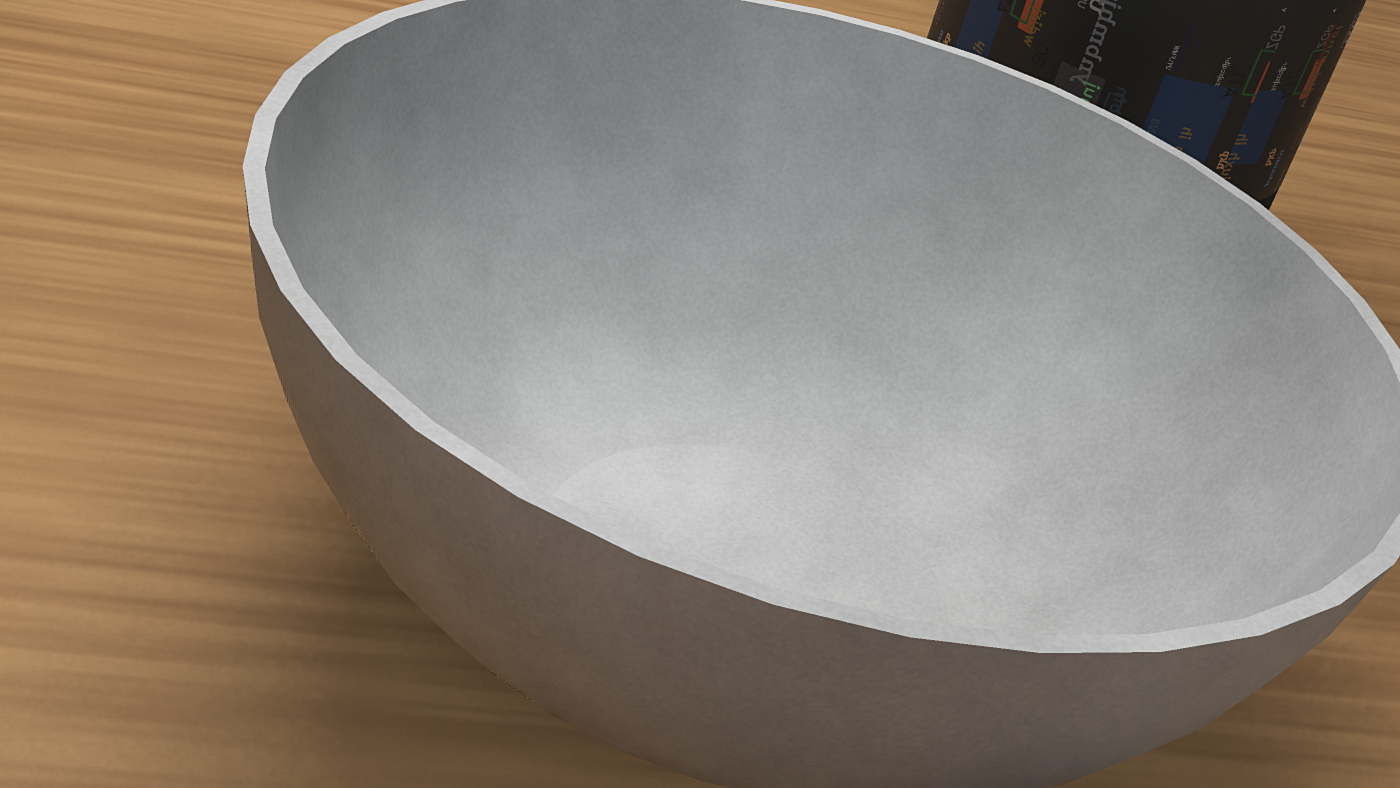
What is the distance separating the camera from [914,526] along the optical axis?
339 mm

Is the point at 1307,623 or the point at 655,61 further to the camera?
the point at 655,61

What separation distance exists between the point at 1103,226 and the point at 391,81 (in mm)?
134

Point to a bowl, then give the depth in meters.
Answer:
[813, 388], 0.358 meters

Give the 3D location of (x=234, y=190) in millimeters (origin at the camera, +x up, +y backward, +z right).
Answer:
(43, -389, -98)

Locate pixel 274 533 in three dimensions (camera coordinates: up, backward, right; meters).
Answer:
(-0.023, -0.303, -0.070)

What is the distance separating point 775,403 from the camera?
356mm

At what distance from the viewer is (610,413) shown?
1.125ft

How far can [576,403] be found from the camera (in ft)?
1.12

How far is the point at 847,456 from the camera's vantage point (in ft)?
1.15

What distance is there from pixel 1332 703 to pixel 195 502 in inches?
7.97

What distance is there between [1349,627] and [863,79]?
5.52 inches

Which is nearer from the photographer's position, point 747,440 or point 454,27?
point 454,27

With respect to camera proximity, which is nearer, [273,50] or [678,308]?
[678,308]

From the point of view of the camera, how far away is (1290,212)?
0.51 meters

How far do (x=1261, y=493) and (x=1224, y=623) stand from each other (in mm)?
90

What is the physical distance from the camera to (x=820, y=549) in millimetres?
328

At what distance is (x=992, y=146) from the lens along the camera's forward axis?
356 mm
